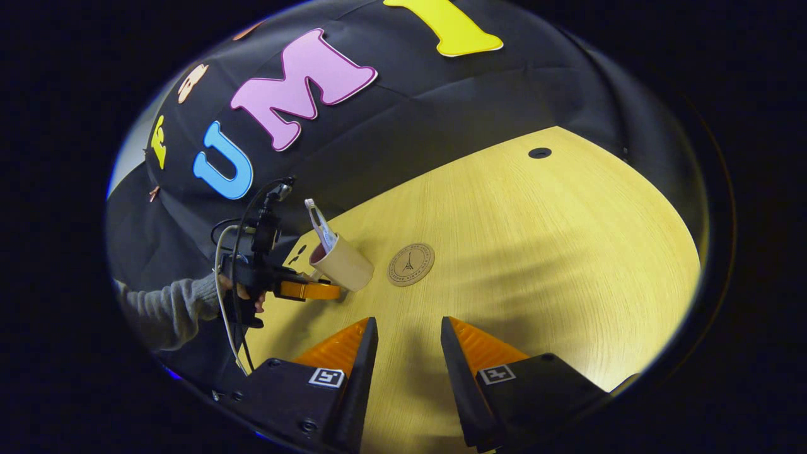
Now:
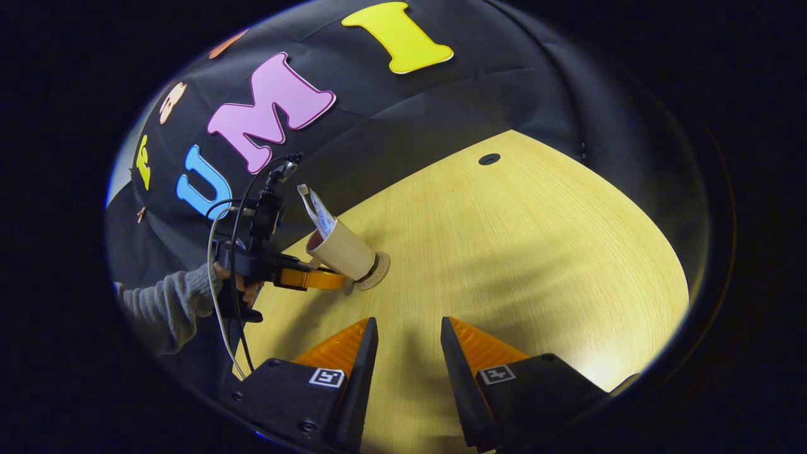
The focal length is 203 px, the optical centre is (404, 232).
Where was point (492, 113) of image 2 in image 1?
[539, 106]
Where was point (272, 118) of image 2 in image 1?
[304, 93]
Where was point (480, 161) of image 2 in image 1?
[530, 154]
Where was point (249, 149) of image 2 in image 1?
[276, 124]
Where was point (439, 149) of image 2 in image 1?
[484, 137]
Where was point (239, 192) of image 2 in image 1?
[262, 170]
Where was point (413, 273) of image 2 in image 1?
[462, 270]
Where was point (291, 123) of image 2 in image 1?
[325, 98]
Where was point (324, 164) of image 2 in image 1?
[359, 144]
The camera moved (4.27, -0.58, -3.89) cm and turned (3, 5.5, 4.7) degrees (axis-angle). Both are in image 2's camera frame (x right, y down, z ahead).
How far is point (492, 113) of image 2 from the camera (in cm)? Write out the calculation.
In image 1: (539, 106)
Lens distortion: too large to triangulate
Depth ≈ 41.2 cm
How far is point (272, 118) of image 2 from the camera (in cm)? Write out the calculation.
In image 1: (304, 93)
Lens distortion: too large to triangulate
Depth ≈ 36.6 cm
